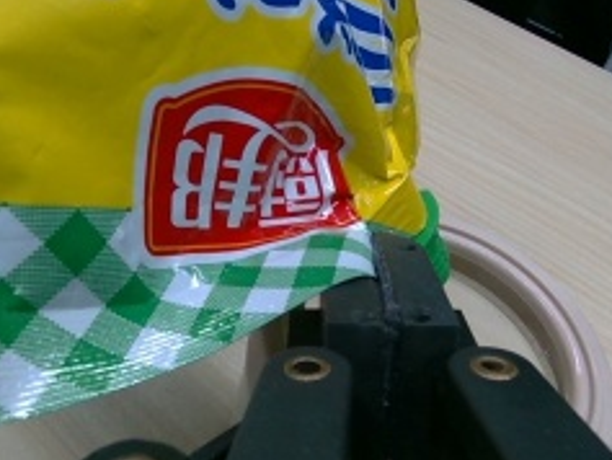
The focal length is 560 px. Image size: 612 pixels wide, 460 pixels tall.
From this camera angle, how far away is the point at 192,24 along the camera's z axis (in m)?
0.096

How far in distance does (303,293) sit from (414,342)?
2.0 cm

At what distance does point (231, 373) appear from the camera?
20.8cm

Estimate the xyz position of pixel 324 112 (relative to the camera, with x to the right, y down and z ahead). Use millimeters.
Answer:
(3, -20, 96)

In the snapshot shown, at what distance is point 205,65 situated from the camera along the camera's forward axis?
90 mm

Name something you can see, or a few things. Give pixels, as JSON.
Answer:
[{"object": "tan ring", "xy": [535, 308]}]

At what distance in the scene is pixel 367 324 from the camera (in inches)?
3.14

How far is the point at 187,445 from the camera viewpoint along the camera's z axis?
18.5 cm

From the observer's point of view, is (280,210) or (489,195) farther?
(489,195)

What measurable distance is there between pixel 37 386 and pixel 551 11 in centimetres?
205.0

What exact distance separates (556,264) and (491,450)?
10.22 inches

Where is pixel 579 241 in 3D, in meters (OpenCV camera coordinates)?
(0.154, 0.007, 0.312)

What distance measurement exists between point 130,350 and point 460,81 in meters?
0.394

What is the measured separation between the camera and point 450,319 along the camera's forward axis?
80mm

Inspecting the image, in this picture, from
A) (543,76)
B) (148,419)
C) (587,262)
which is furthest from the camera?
(543,76)

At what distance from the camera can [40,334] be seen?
0.074m

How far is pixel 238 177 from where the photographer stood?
0.089 metres

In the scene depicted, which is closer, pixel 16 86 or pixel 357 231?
pixel 16 86
